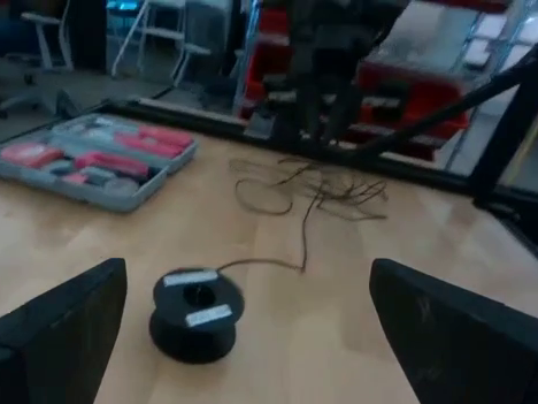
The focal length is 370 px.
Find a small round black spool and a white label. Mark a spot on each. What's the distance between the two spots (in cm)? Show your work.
Small round black spool: at (198, 344), depth ~ 25.5 cm
White label: at (216, 312), depth ~ 26.3 cm
Offset in the image plane ~ 2.4 cm
Depth offset = 26.3 - 25.5 = 0.8 cm
Straight-line distance = sqrt(offset in the image plane**2 + depth offset**2) = sqrt(2.4**2 + 0.8**2) = 2.5 cm
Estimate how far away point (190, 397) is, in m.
0.239
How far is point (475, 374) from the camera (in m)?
0.069
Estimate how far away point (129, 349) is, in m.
0.263
